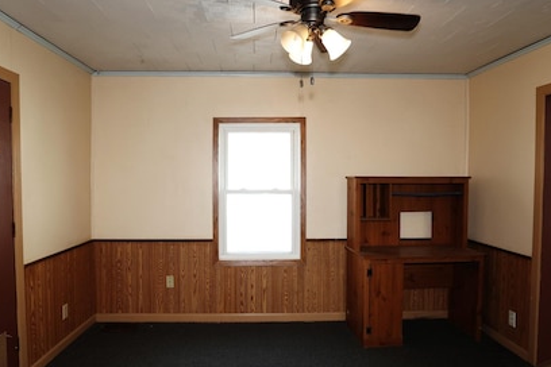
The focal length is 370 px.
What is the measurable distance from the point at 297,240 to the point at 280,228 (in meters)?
0.23

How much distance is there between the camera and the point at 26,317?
8.69 ft

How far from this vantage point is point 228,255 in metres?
3.90

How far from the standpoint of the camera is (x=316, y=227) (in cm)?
393

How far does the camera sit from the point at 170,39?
116 inches

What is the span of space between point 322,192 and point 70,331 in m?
2.75

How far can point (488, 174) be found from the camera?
368 cm

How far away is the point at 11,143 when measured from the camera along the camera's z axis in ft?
8.20

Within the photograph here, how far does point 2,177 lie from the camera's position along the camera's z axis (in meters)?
2.40

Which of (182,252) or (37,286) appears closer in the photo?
(37,286)

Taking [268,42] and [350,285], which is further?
[350,285]

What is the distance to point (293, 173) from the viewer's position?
3.93 metres

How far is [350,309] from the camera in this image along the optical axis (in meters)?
3.74

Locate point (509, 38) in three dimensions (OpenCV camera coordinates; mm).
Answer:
(1820, -1127, 2989)

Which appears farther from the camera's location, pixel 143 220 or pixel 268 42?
pixel 143 220

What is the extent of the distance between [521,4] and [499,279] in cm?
232

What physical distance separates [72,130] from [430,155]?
359 centimetres

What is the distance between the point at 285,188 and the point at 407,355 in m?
1.91

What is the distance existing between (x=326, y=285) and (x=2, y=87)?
3.28 meters

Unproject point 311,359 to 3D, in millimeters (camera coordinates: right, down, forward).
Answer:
(295, 1475, 3078)

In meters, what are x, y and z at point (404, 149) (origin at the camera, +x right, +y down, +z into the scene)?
(1.36, -0.36, 4.00)
